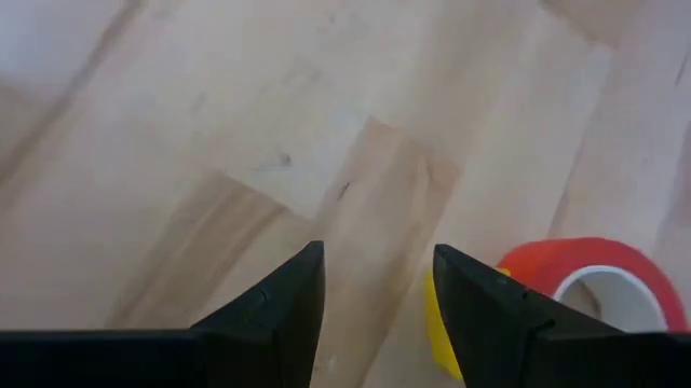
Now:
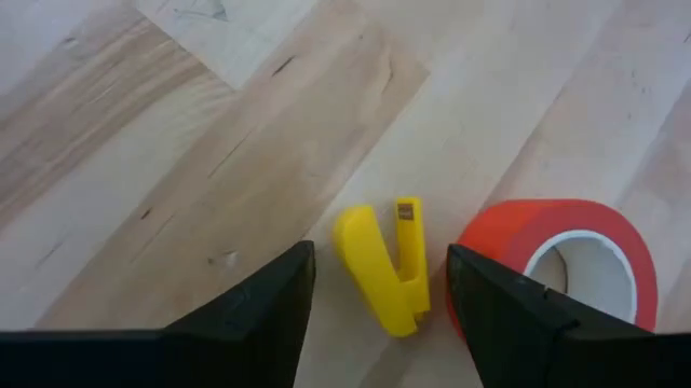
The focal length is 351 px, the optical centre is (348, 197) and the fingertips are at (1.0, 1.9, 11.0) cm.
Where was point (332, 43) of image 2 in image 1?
[377, 165]
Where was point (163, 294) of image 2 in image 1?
out of view
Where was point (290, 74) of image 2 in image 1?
[350, 197]
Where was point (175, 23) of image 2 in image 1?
[254, 177]
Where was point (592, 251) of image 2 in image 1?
[618, 286]
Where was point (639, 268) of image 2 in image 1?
[664, 300]
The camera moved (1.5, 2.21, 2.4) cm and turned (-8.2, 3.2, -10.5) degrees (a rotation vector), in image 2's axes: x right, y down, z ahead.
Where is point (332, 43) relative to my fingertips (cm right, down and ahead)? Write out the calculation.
Match in image 1: (377, 165)
Lens distortion: small
Without the rotation = (377, 165) rotated by (8.2, -3.2, 10.5) degrees = (368, 118)
Parallax in y = 118 - 43 = 75 px
Pixels from centre = 118 - 197 = -79 px
Depth = (focal length * move down - pixels from centre * move ahead) / parallax = (351 * 2.21 - (-79) * 2.4) / 75 = (775.71 - (-189.6)) / 75 = 965.31 / 75 = 12.9 cm
Right of the camera = (x - centre x) * depth / focal length = (332 - 348) * 12.9 / 351 = -0.6 cm
Down from the camera = (y - centre y) * depth / focal length = (43 - 197) * 12.9 / 351 = -5.7 cm
Offset = (right, down, depth) - fingertips = (-0.6, -5.7, 12.9) - (1.0, 1.9, 11.0) = (-1.6, -7.6, 1.9) cm
Between the fingers? no
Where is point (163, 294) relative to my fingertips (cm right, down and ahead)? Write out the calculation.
Match in image 1: out of view, so can't triangulate
Depth: about 11.4 cm
Right of the camera = (x - centre x) * depth / focal length = (163 - 348) * 11.4 / 351 = -6.0 cm
Down from the camera = (y - centre y) * depth / focal length = (294 - 197) * 11.4 / 351 = 3.2 cm
Offset = (right, down, depth) - fingertips = (-6.0, 3.2, 11.4) - (1.0, 1.9, 11.0) = (-7.0, 1.3, 0.4) cm
Between the fingers? no
